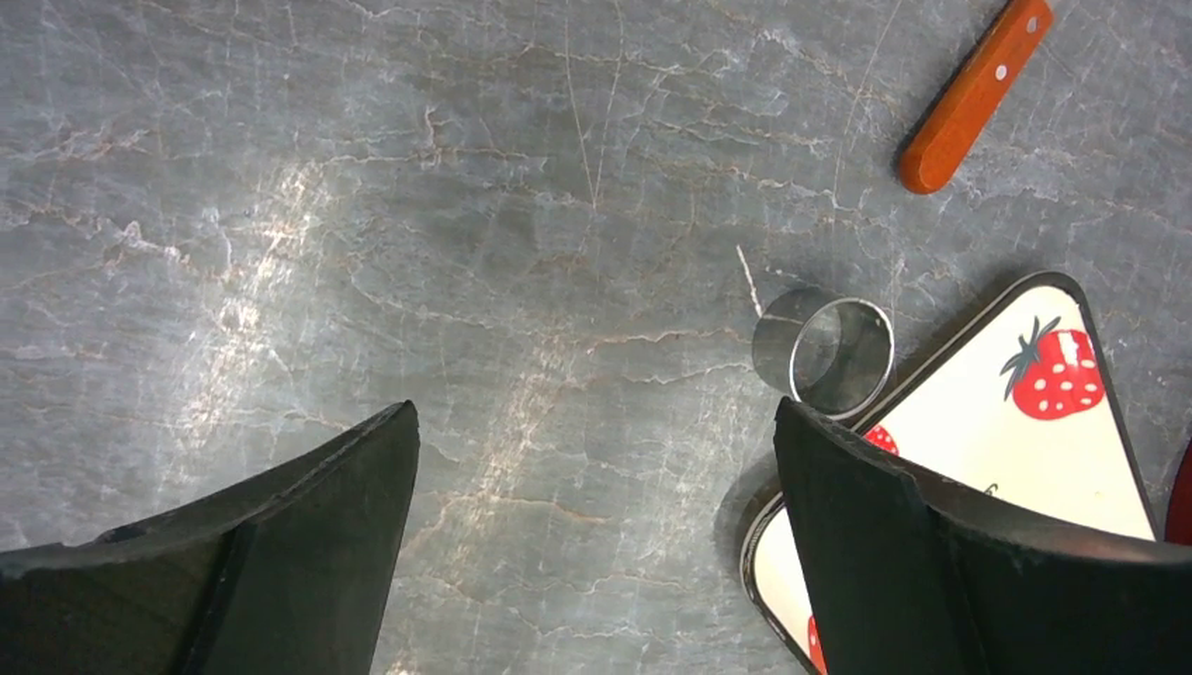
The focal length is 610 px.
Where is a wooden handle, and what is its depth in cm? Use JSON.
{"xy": [932, 155], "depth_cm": 29.2}
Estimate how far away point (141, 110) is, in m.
0.205
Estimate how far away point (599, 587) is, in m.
0.314
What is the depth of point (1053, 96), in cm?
33.3
